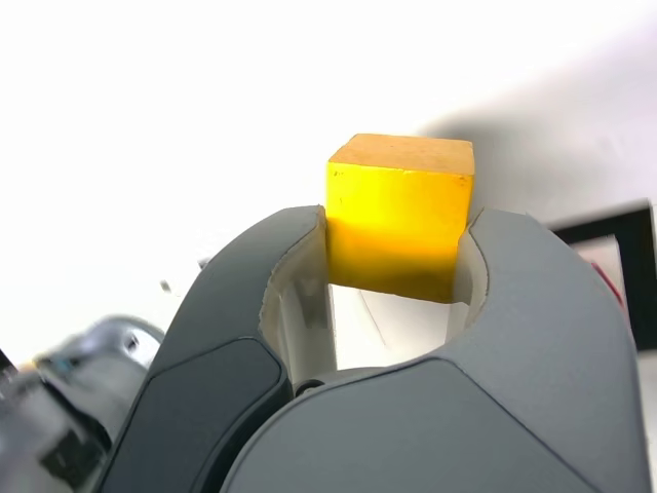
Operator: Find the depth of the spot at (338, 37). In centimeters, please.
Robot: 21.7
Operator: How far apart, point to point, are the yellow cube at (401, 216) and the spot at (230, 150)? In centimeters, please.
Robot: 18.2
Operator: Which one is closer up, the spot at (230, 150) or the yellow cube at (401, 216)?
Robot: yellow cube at (401, 216)
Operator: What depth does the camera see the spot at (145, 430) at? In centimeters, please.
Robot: 6.2
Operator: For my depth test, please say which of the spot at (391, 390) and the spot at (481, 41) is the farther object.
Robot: spot at (481, 41)
